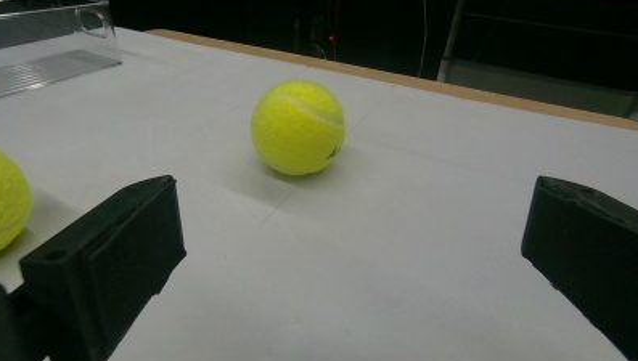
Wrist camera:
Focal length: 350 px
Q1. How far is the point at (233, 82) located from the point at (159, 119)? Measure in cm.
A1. 11.3 centimeters or so.

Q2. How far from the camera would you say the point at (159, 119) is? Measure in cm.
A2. I'd say 32.3 centimeters.

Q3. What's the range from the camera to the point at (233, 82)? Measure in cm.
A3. Close to 40.7 centimeters.

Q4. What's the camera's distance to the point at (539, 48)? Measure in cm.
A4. Close to 133.0 centimeters.

